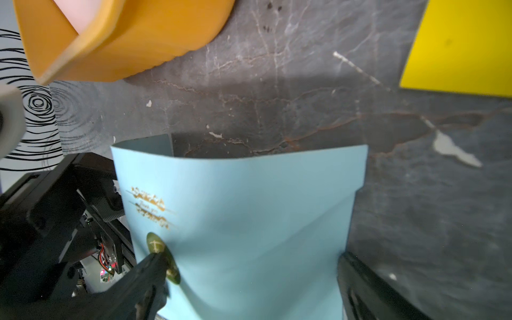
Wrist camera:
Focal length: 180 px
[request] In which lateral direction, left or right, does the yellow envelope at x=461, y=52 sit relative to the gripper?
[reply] Relative to the end effector, the yellow envelope at x=461, y=52 falls on the right.
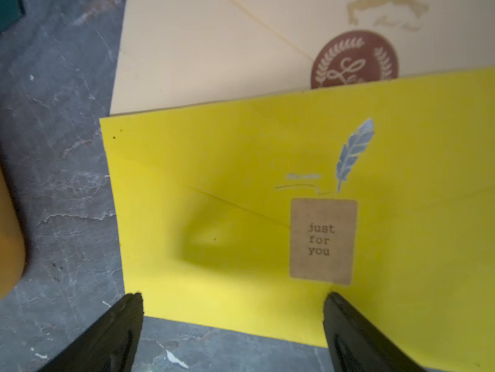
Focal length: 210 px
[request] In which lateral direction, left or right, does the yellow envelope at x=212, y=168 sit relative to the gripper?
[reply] Relative to the end effector, the yellow envelope at x=212, y=168 falls on the left.
